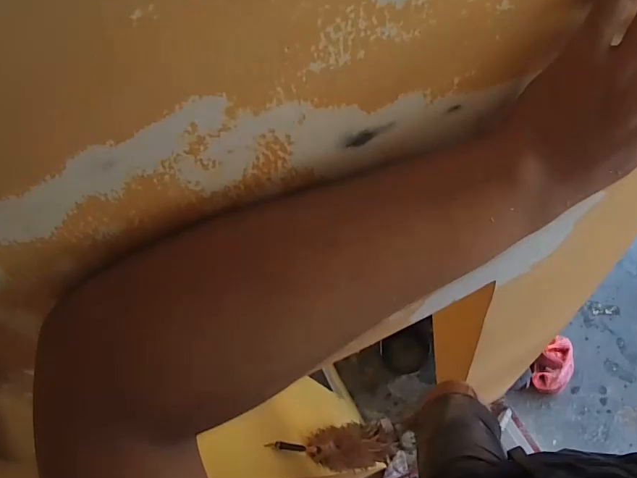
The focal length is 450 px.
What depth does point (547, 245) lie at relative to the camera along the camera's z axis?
0.419 metres

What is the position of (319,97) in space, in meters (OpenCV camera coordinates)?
(-0.001, -0.054, 0.168)

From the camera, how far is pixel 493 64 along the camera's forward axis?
0.181 metres

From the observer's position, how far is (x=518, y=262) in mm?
426

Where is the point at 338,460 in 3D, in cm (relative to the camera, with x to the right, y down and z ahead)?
(1.2, 57.6, 107.1)

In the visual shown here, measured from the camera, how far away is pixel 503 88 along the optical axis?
19.7 cm

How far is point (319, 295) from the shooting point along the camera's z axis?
0.174m

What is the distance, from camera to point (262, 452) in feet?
2.416

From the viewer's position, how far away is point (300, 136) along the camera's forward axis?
18.1 cm

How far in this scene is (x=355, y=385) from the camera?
2710mm

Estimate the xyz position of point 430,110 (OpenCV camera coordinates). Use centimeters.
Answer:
(5.1, -5.9, 19.5)

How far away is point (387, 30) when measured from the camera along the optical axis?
151 mm
